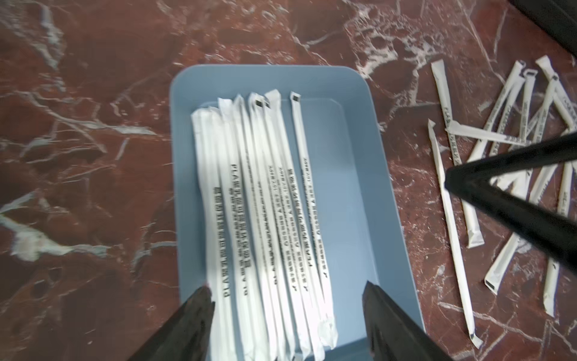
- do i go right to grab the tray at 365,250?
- Yes.
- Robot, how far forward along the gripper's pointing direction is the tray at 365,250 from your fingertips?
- Approximately 94 mm.
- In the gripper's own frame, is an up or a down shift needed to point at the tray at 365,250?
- Down.
